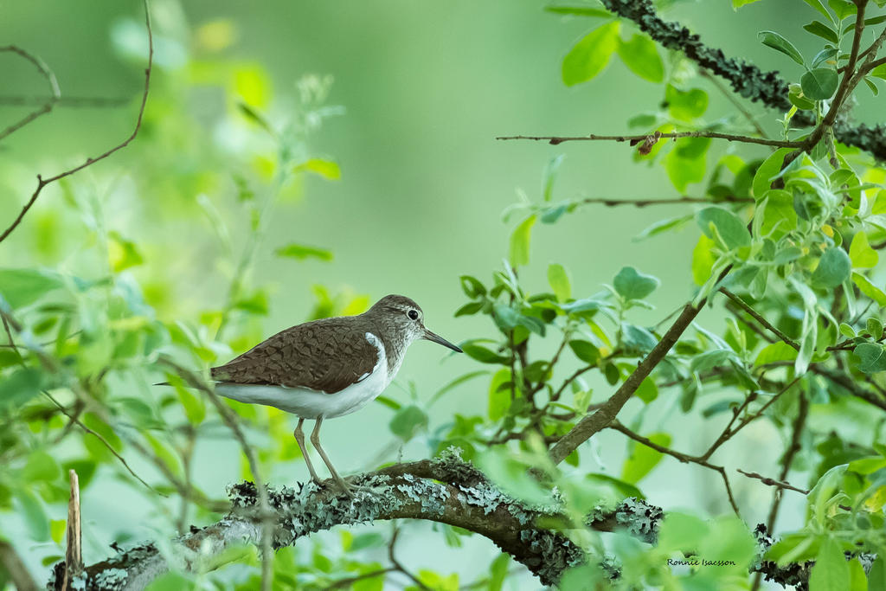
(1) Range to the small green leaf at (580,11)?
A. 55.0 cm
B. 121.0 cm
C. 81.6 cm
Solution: C
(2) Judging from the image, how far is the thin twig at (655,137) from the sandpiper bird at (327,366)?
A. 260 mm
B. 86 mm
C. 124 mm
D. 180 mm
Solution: A
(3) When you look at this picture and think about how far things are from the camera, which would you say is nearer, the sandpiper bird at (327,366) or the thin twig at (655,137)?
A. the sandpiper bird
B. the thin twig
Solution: B
